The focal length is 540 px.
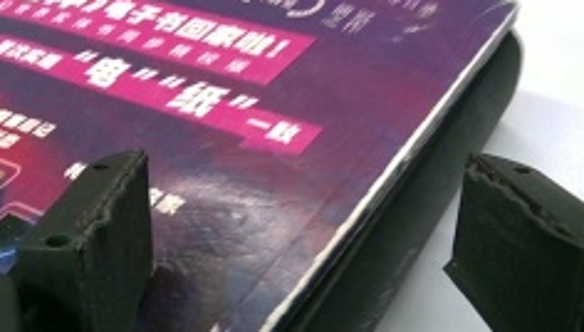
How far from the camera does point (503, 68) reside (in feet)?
0.52

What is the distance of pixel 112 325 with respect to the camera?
0.07 m

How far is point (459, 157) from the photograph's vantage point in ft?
0.47

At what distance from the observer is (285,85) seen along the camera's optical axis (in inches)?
5.28

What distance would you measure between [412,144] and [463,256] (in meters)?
0.04

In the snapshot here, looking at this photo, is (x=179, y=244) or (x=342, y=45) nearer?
(x=179, y=244)

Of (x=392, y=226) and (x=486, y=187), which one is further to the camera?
(x=392, y=226)

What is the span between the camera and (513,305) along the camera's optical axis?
0.08 metres

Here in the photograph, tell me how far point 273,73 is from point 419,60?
3.7cm

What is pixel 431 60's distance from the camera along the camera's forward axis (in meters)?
0.14

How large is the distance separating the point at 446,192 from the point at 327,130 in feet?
0.14

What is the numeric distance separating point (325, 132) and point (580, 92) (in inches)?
4.78

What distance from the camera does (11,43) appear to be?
0.17 metres

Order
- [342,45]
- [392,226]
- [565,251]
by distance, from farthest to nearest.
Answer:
[342,45]
[392,226]
[565,251]

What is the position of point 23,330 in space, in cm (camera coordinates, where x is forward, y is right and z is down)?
(5.4, -2.8, 1.7)

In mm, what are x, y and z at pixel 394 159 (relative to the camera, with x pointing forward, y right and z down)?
(125, 23, -1)

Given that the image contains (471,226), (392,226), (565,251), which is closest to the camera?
(565,251)

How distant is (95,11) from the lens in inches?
6.88

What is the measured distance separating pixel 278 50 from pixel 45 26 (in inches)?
3.20

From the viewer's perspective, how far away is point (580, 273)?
0.226 ft

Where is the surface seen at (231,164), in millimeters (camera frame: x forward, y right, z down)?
(111, -13, 0)

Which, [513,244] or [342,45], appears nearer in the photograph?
[513,244]
